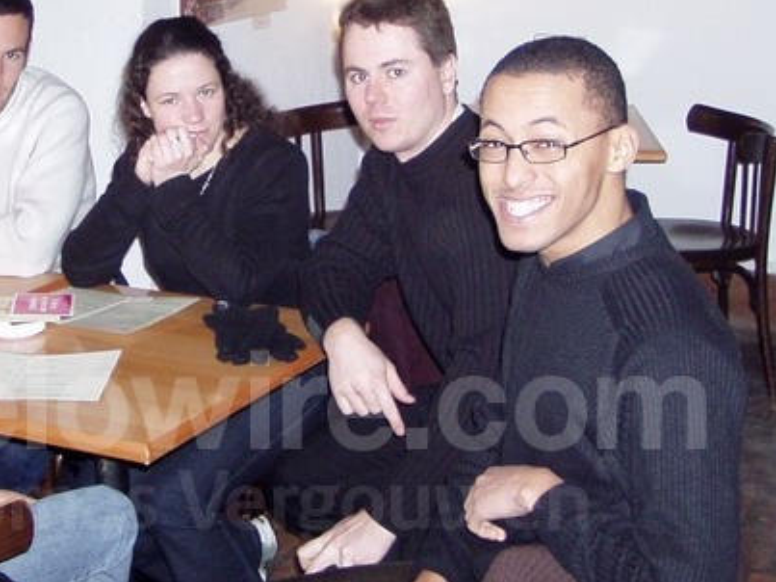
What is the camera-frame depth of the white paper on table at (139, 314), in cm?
412.9
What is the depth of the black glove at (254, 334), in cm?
373.6
